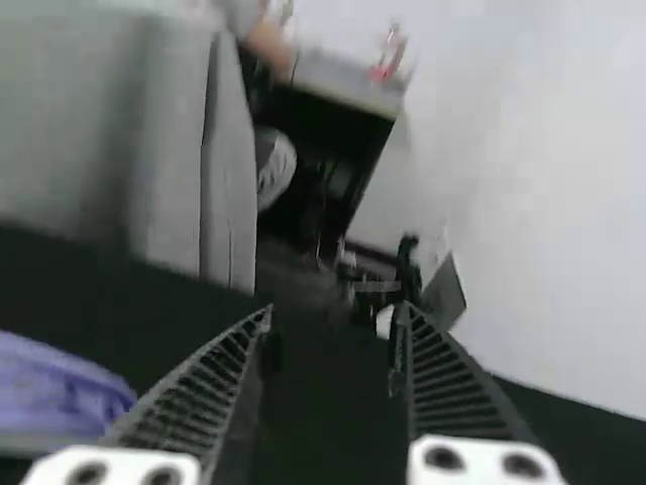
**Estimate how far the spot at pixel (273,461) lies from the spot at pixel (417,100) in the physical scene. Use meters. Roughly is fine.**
1.51 m

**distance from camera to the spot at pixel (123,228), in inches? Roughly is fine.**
26 in

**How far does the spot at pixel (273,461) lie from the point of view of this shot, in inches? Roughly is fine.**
13 in

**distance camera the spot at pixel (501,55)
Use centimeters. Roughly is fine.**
150 cm

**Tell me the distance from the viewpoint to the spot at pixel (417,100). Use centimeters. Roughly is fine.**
163 cm

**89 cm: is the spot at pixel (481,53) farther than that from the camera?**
Yes

